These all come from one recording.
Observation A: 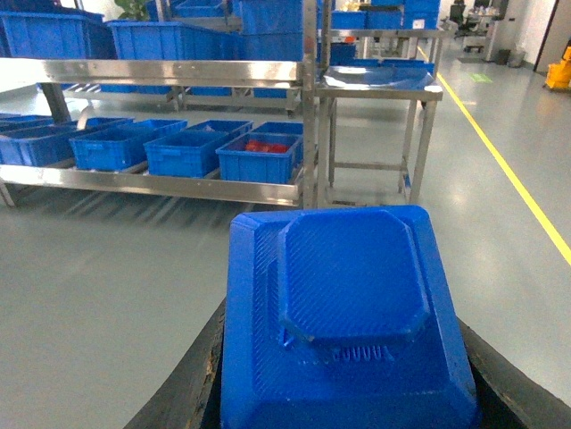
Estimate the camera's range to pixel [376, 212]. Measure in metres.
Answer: 0.08 m.
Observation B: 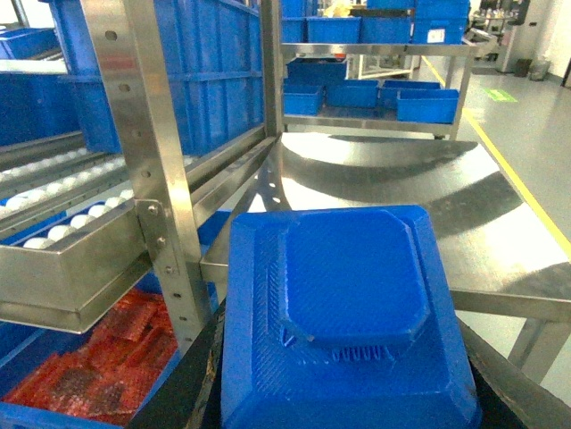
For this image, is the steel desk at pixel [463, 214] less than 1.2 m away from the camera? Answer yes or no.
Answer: Yes.
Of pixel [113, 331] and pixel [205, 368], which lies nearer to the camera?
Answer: Pixel [205, 368].
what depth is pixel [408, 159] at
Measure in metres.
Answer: 0.90 m.
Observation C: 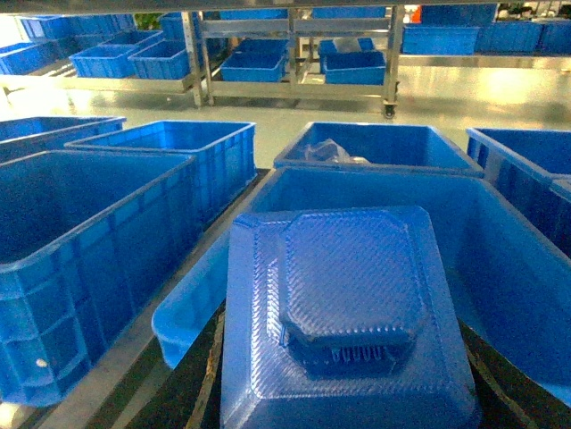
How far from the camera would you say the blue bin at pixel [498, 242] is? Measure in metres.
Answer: 0.44 m.
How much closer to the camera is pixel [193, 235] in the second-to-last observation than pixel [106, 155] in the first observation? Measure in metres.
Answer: 1.44 m.
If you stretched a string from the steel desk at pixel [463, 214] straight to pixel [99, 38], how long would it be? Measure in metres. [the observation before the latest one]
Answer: 0.60 m.
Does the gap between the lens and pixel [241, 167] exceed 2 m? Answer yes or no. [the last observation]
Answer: No.
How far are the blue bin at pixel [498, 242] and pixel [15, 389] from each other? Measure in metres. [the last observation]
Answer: 0.55 m.
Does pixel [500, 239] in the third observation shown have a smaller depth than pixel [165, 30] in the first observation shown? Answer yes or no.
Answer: Yes.
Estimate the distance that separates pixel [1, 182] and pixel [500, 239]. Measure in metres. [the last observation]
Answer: 0.78 m.
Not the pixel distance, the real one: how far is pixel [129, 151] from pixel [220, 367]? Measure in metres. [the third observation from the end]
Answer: 2.16 m.
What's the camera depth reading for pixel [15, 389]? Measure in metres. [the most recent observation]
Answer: 0.35 m.
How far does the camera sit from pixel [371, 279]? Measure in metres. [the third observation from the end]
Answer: 0.07 m.
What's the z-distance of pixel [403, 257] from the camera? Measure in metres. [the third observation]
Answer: 0.07 m.
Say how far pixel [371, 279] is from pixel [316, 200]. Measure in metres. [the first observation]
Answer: 1.92 m.
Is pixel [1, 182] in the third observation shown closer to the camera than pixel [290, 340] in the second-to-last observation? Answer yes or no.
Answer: No.
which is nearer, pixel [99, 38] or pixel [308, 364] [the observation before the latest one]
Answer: Pixel [308, 364].
